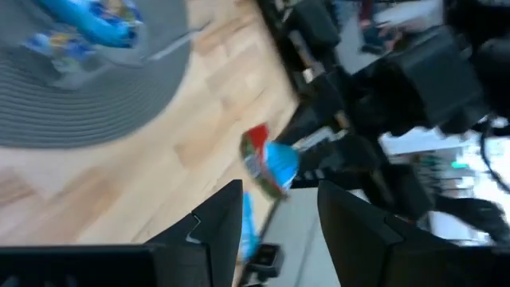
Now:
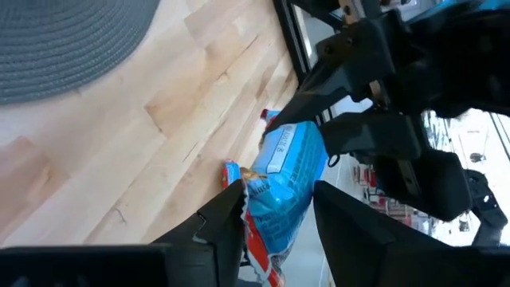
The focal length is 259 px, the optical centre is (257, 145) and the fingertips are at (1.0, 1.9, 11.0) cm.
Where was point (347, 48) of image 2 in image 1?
[313, 94]
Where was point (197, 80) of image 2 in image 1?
[214, 125]
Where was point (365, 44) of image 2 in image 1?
[321, 90]
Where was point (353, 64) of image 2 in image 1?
[317, 105]
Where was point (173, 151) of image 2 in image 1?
[194, 181]
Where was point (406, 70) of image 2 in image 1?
[354, 105]
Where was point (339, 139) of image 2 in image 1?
[315, 159]
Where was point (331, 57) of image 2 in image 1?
[304, 101]
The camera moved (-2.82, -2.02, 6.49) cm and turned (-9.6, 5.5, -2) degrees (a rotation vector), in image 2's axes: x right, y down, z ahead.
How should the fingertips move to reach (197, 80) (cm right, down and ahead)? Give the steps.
In image 1: (214, 125)
Lens distortion: small
Corrected for the turn = (214, 125) rotated by (9.6, -5.5, 2) degrees = (188, 77)
Parallax in x = 188 - 197 = -9 px, too small to triangulate
Depth by eye ≈ 33.2 cm
Right of the camera = (x - centre x) · depth / focal length = (197 - 257) · 33.2 / 259 = -7.7 cm
Down from the camera = (y - centre y) · depth / focal length = (80 - 145) · 33.2 / 259 = -8.3 cm
Offset = (right, down, depth) - fingertips = (-7.7, -8.3, 33.2) - (1.0, 1.9, 11.0) = (-8.7, -10.2, 22.2) cm
Is that point where the fingertips would close? no
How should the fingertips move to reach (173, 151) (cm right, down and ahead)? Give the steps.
In image 1: (194, 181)
Lens distortion: small
Corrected for the turn = (194, 181) rotated by (9.6, -5.5, 2) degrees = (167, 135)
Parallax in y = 135 - 151 = -16 px
Pixels from centre = 135 - 145 = -10 px
Depth = (focal length · move down - pixels from centre · move ahead) / parallax = (259 · (-2.02) - (-10) · 6.49) / (-16) = (-523.18 - (-64.9)) / (-16) = -458.28 / (-16) = 28.6 cm
Right of the camera = (x - centre x) · depth / focal length = (173 - 257) · 28.6 / 259 = -9.3 cm
Down from the camera = (y - centre y) · depth / focal length = (151 - 145) · 28.6 / 259 = 0.7 cm
Offset = (right, down, depth) - fingertips = (-9.3, 0.7, 28.6) - (1.0, 1.9, 11.0) = (-10.3, -1.2, 17.6) cm
Is that point where the fingertips would close? no
